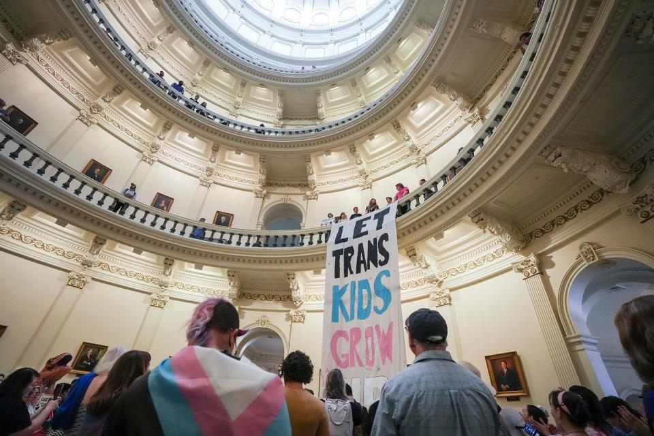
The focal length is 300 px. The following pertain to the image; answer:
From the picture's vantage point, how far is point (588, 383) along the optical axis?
17.3 feet

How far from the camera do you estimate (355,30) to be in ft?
67.9

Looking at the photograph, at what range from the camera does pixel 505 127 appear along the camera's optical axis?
5.59 meters

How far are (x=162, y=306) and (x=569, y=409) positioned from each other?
10212 millimetres

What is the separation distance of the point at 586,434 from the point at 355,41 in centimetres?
2279

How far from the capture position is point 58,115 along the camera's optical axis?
9656 millimetres

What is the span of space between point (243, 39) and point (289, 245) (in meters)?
15.7

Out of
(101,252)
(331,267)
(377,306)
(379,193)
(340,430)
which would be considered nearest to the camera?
(340,430)

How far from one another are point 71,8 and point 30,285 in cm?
828

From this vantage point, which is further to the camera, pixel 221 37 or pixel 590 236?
pixel 221 37

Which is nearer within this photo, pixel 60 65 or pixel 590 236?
pixel 590 236

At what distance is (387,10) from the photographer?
1906 centimetres

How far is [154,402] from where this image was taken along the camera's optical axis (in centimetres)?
103

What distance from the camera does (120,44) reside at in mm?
11102

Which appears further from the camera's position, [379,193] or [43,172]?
[379,193]

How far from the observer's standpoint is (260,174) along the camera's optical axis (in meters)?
13.4

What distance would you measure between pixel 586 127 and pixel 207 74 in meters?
16.3

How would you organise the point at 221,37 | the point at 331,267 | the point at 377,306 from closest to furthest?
the point at 377,306 < the point at 331,267 < the point at 221,37

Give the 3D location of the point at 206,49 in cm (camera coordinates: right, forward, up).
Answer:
(-618, 1520, 861)

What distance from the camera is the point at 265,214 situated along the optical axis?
42.9 ft

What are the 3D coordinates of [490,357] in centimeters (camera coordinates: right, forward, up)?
(368, 668, -313)

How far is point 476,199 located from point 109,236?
9.70 metres

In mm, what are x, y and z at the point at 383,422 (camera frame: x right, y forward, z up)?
(329, 1743, -1199)
